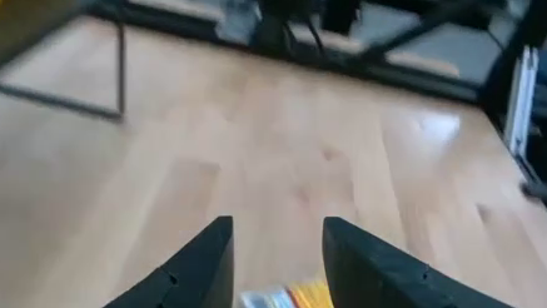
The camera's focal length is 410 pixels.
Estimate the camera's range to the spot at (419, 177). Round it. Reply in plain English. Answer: Close to 0.48 meters.
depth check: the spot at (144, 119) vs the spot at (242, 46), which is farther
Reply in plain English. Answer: The spot at (242, 46) is deeper.
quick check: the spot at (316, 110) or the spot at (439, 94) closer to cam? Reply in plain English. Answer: It's the spot at (316, 110).
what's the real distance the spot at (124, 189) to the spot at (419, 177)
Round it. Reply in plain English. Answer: I'd say 0.33 meters.
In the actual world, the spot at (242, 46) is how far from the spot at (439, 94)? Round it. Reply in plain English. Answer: Somewhere around 0.32 meters.
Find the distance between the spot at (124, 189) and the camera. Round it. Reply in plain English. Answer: It's roughly 0.36 meters from the lens.
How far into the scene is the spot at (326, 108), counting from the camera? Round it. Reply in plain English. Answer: Depth: 0.56 meters.
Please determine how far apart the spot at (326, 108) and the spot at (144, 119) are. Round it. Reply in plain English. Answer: 0.25 meters
